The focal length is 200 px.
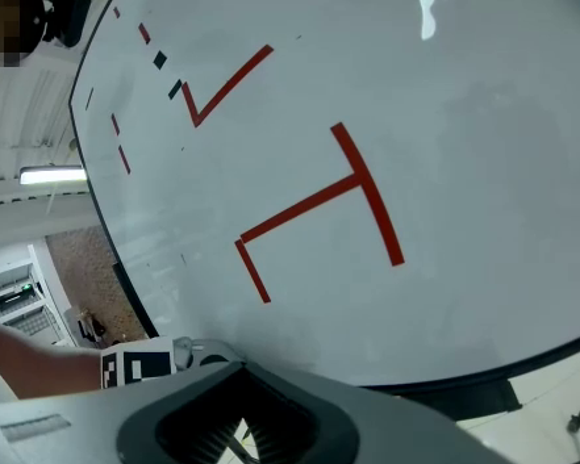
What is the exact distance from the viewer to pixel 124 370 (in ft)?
0.352

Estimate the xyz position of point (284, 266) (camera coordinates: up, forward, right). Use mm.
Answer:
(-35, 203, -5)

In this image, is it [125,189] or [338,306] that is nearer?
[338,306]

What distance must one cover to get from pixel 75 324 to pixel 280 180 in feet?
21.092

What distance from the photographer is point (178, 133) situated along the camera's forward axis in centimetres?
21.6

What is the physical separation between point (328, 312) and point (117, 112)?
465 mm

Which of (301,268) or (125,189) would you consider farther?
(125,189)

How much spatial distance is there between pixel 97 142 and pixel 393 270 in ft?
1.884

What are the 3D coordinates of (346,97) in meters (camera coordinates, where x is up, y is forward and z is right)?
(0.108, 0.150, 0.048)

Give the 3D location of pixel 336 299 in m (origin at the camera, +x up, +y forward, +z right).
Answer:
(-0.064, 0.189, 0.047)

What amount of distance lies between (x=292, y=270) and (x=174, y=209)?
184 mm

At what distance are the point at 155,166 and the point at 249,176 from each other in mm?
163

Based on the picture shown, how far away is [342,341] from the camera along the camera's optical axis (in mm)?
195

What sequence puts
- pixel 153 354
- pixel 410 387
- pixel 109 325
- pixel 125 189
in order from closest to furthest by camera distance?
pixel 153 354, pixel 410 387, pixel 125 189, pixel 109 325

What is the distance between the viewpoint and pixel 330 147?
16.4cm

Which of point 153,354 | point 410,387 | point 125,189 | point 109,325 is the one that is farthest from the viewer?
point 109,325

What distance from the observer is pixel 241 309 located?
24.0 cm

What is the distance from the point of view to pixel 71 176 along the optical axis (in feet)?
4.246

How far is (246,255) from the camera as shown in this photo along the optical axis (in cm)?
21.8

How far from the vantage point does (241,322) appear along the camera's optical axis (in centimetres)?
24.6

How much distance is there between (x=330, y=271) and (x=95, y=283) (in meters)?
5.376

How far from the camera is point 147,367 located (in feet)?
0.419

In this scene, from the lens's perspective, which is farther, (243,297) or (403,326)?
(243,297)
